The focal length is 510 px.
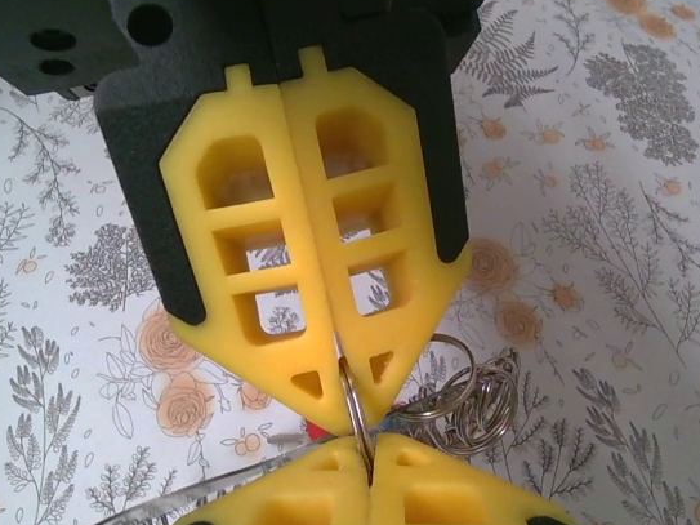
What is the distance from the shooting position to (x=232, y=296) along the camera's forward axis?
83 millimetres

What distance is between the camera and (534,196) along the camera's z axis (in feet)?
1.150

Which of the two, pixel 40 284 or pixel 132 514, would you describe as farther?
pixel 40 284

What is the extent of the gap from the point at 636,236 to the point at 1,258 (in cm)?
40.9

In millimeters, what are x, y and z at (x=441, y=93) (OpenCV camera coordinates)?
(14, -27, 79)

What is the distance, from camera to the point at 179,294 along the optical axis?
8.2 cm

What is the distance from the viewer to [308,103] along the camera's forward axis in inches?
3.02

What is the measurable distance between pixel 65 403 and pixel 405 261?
0.836 feet

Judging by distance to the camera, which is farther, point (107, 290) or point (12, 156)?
point (12, 156)

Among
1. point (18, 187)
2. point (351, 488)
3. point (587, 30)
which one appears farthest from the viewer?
point (587, 30)

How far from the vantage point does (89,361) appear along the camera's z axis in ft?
0.919

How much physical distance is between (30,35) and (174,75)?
28 mm

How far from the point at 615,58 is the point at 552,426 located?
323mm

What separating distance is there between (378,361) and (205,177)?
0.145ft

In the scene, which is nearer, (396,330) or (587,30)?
(396,330)

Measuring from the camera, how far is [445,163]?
0.083 meters

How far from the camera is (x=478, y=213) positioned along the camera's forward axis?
1.119 ft

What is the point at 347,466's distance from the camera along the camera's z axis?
3.06 inches

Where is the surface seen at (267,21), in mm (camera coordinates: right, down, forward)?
(-12, -35, 74)

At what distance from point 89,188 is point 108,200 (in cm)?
1.7

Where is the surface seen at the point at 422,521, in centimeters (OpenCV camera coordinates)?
(1.0, 3.8, 7.2)

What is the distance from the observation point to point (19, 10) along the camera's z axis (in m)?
0.075

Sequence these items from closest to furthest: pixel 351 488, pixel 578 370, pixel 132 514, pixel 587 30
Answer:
pixel 351 488 → pixel 132 514 → pixel 578 370 → pixel 587 30
